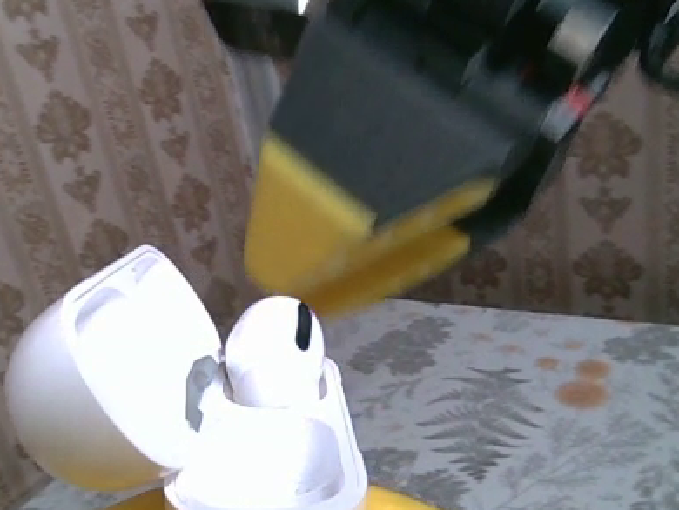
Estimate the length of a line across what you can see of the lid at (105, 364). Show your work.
Actual span ≈ 2.0 cm
Edges: (60, 297), (174, 468)
Apparent span = √((174 − 60)² + (468 − 297)²) = 206 px
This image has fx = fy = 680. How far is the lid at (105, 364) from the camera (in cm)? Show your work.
Distance from the camera = focal length × actual span / apparent span = 680 × 2.0 / 206 = 6.6 cm
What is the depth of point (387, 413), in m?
0.616
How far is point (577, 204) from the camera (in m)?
0.705
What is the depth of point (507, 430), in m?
0.556
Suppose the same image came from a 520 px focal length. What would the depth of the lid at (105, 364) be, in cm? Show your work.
Distance from the camera = focal length × actual span / apparent span = 520 × 2.0 / 206 = 5.0 cm
